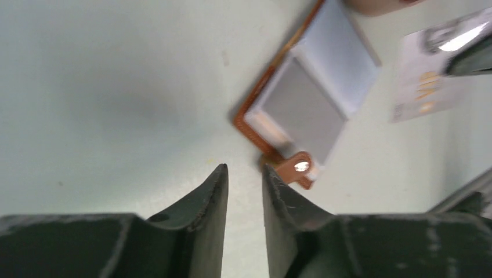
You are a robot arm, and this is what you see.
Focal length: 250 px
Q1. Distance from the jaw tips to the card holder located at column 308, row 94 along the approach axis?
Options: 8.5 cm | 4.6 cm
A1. 8.5 cm

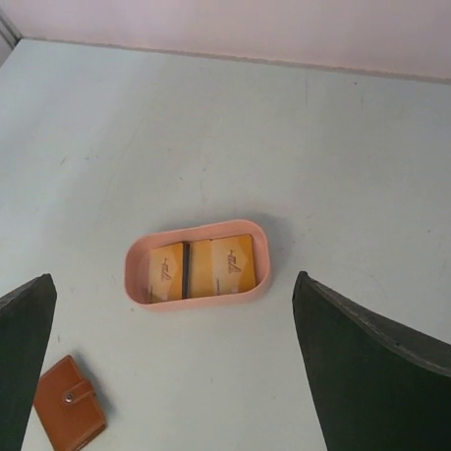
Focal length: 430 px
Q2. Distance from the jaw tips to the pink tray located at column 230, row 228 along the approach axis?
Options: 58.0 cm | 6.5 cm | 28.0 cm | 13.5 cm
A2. 28.0 cm

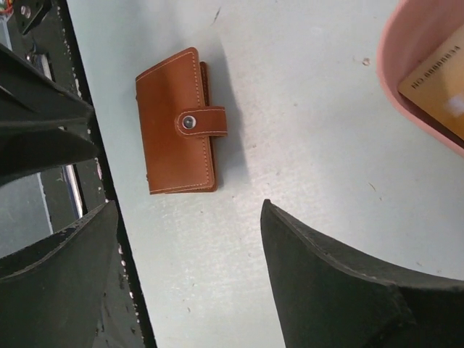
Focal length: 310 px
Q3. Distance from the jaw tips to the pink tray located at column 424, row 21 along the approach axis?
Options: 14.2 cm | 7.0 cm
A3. 7.0 cm

